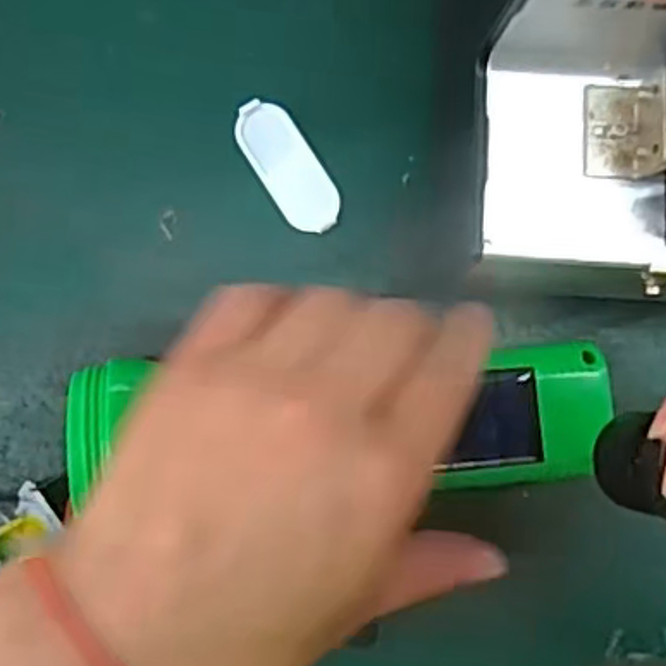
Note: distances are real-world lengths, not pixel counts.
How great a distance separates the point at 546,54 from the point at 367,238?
99 mm

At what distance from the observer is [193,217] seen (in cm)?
33.3

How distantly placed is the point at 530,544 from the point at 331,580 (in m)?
0.12

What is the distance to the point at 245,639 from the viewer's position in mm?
223

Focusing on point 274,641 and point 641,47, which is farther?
point 641,47

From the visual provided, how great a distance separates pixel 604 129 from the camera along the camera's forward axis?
258 millimetres

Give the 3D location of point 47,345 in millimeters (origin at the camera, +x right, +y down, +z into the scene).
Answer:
(-97, 4, 327)

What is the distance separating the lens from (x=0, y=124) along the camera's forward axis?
1.091ft

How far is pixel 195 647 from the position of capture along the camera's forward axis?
22.0 cm

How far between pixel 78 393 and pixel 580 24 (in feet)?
0.57

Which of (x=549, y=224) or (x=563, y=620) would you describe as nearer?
(x=549, y=224)

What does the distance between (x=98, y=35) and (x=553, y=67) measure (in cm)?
16.9

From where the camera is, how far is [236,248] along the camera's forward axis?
332mm

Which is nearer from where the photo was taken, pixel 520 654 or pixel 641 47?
pixel 641 47

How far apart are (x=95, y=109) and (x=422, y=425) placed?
173mm

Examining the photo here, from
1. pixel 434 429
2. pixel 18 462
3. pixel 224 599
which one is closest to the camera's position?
pixel 224 599

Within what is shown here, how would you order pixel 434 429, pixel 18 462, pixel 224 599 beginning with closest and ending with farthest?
pixel 224 599 → pixel 434 429 → pixel 18 462

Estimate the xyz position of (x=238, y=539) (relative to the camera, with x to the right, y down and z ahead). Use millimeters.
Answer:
(-21, 46, 224)

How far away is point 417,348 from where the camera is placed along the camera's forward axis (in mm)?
263

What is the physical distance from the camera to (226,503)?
226 millimetres

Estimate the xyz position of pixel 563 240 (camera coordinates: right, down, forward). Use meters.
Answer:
(0.061, -0.025, 0.258)

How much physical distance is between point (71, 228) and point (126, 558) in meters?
0.14

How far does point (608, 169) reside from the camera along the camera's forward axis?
25.8 centimetres
